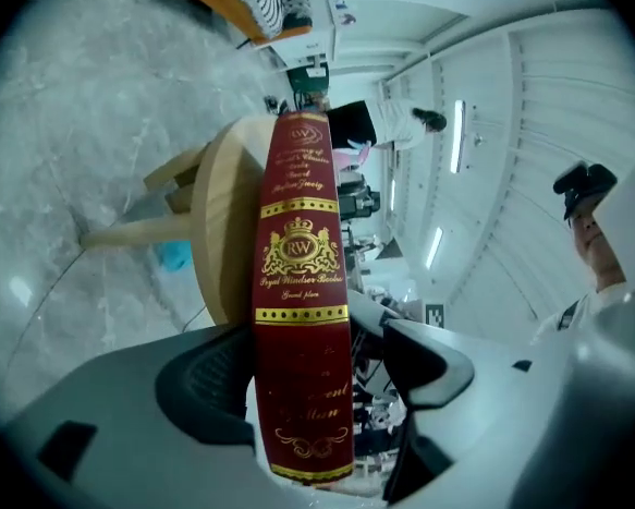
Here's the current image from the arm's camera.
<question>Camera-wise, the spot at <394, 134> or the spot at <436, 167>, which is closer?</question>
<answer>the spot at <394, 134></answer>
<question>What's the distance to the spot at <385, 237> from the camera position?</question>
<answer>6.67 m</answer>
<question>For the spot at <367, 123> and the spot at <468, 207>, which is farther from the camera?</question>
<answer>the spot at <468, 207></answer>
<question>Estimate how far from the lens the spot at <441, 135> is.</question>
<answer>2.50 m</answer>
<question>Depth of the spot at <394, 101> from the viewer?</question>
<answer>0.90 m</answer>
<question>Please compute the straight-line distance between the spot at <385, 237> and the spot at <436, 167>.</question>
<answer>3.85 m</answer>
